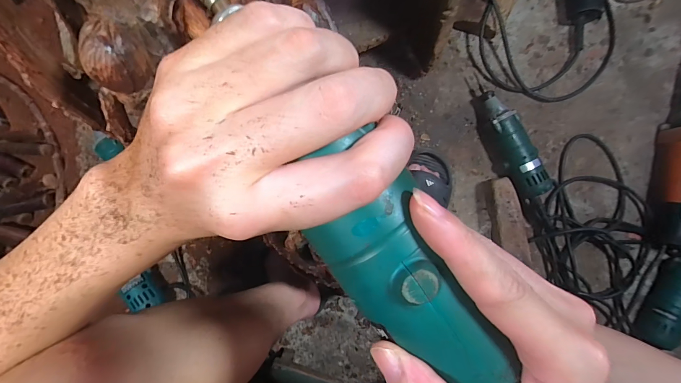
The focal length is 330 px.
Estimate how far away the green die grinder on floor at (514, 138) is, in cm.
57.8
